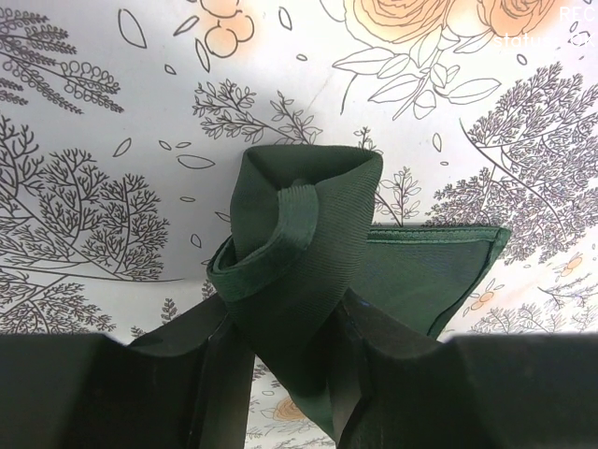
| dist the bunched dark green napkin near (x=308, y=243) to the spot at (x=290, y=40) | 2.2 inches. |
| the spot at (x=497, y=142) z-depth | 5.7 inches. |
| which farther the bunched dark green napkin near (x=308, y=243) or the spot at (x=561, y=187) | The spot at (x=561, y=187). |
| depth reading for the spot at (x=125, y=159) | 4.2 inches. |
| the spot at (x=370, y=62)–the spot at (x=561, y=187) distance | 5.0 inches. |
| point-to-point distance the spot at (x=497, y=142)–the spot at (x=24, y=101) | 6.2 inches. |
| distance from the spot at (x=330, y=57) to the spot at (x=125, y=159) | 2.6 inches. |
